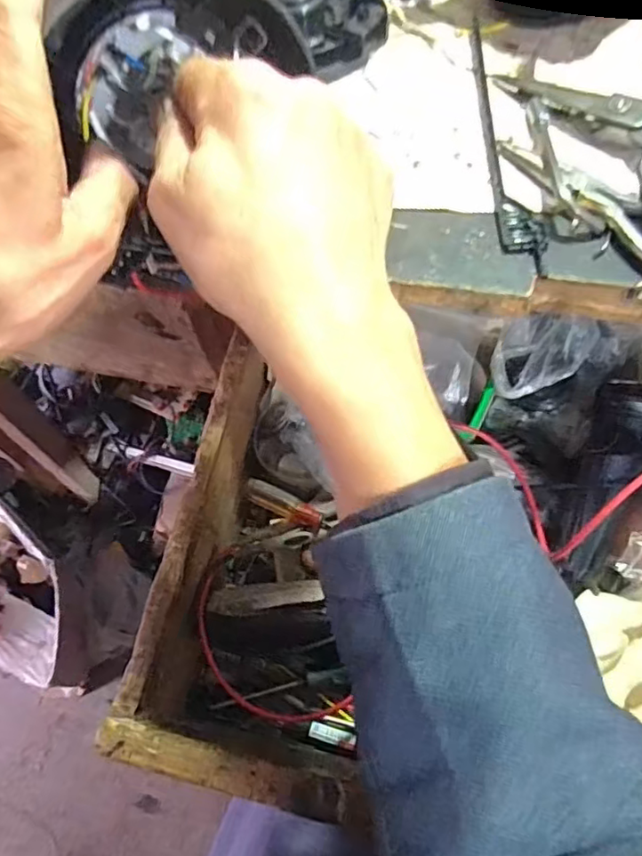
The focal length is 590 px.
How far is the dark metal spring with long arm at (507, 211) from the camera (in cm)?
34.6
